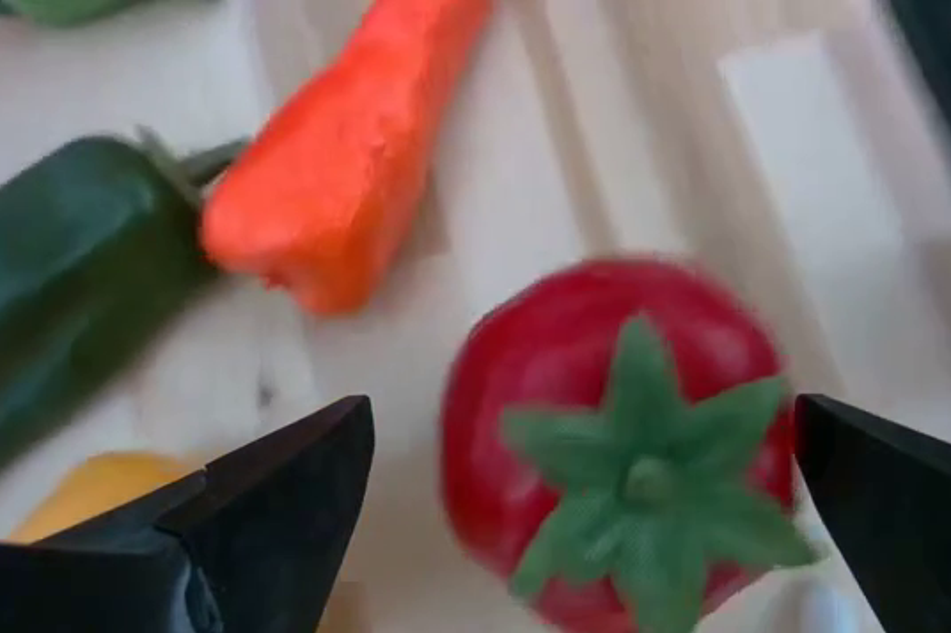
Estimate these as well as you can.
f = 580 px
what sideways move puts the gripper in line with the orange carrot?
Left: 50 millimeters.
How would you describe where the dark green cucumber is, relative to the fingers, on all three gripper axes?
Left: 111 millimeters; up: 23 millimeters; forward: 19 millimeters.
The orange carrot: still ahead of the fingertips after they advance 60 millimeters in the direction they face?
No.
In the wrist cam, what up/down offset separates the end effector's pointing axis from the orange carrot?
Up: 47 millimeters.
